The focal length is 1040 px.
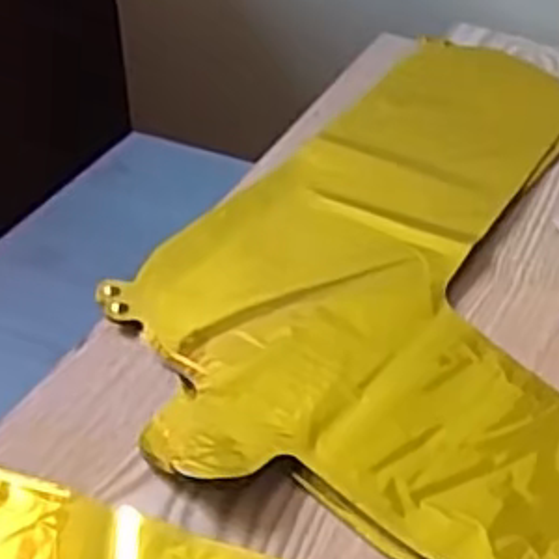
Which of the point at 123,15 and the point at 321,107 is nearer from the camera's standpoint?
the point at 321,107

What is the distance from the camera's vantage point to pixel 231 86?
3.357 ft

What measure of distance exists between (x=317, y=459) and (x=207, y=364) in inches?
2.97

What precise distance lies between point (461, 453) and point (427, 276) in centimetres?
12.0

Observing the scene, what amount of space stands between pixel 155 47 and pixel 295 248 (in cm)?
52.2

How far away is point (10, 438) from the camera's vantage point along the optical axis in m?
0.445

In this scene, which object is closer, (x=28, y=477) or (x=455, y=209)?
(x=28, y=477)

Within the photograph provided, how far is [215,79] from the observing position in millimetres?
1020

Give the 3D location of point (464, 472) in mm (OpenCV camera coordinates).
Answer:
(76, 79, 418)

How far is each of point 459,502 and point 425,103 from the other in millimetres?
334

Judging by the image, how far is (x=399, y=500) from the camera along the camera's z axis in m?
0.404

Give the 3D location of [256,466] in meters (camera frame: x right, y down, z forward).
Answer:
(-0.009, 0.075, 0.415)

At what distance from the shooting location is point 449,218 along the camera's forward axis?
56.3cm

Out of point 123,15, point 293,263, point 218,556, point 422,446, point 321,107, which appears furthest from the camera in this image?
point 123,15

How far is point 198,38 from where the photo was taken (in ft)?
3.280

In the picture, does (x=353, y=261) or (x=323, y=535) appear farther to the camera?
(x=353, y=261)

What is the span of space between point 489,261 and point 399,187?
0.249 feet

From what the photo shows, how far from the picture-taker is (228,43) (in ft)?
3.285

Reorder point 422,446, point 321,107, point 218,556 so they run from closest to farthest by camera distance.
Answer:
point 218,556 < point 422,446 < point 321,107

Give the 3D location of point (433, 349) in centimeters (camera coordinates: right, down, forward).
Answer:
(7.1, 3.2, 47.7)

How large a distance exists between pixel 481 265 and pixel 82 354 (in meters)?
0.206

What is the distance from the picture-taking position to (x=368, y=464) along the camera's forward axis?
41.8 cm

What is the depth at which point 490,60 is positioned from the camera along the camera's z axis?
71.9cm
